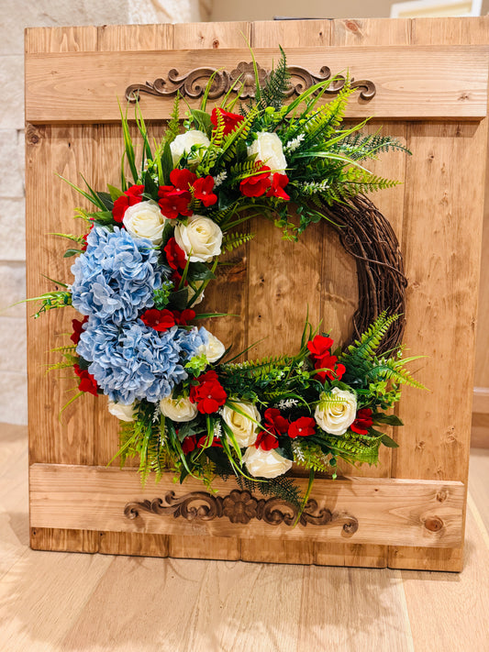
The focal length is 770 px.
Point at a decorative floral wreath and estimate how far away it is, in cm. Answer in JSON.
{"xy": [179, 265], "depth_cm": 105.3}
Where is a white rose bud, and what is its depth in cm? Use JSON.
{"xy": [337, 412], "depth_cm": 105.6}
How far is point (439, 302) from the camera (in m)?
1.135
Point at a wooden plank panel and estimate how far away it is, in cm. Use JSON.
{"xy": [50, 262], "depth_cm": 117.1}
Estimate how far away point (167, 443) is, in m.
1.090
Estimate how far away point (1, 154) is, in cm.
154.3
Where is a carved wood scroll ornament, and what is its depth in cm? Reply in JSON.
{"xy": [239, 83], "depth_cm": 110.8}
